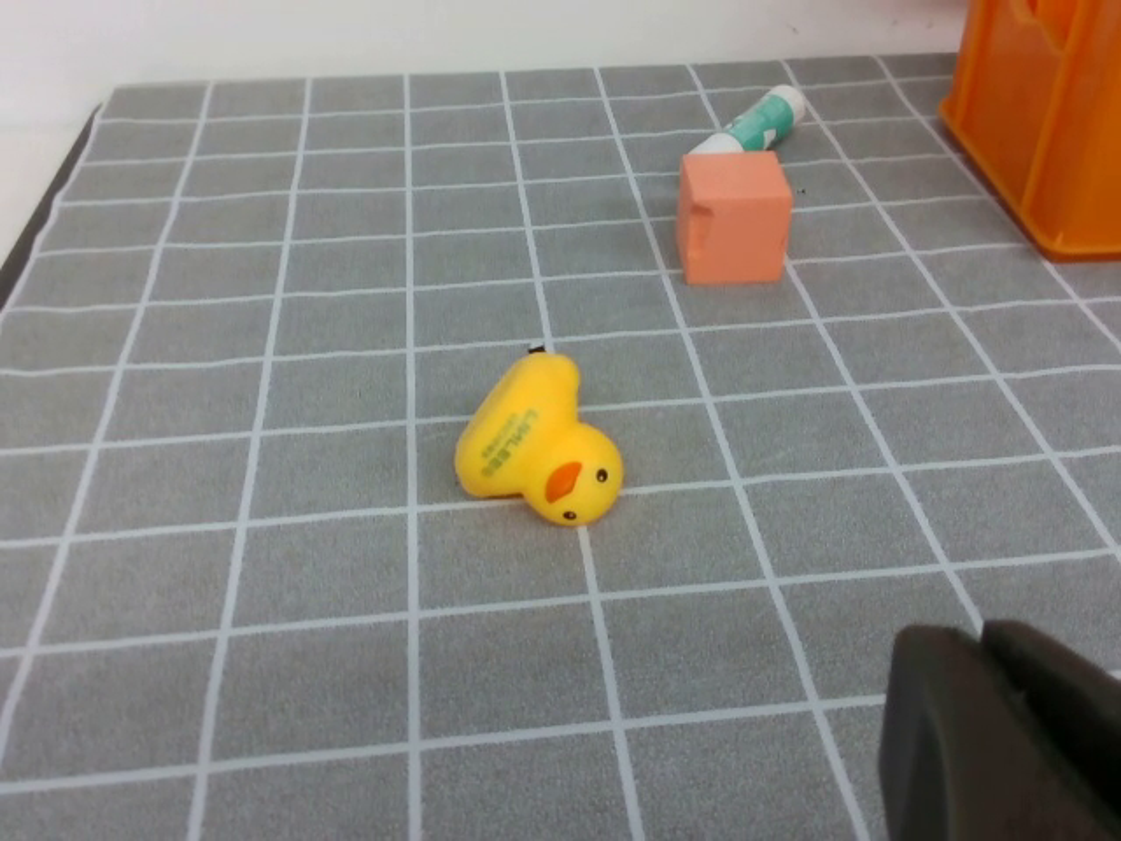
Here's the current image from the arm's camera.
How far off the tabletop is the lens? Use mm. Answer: 223 millimeters
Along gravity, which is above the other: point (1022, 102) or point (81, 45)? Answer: point (1022, 102)
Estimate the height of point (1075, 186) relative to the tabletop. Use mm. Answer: 32 millimeters
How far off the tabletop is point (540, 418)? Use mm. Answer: 37 millimeters
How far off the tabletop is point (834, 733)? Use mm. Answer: 0 millimeters
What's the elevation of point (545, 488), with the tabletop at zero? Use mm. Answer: 20 millimeters
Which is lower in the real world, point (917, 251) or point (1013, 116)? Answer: point (917, 251)
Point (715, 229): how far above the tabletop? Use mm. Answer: 24 millimeters
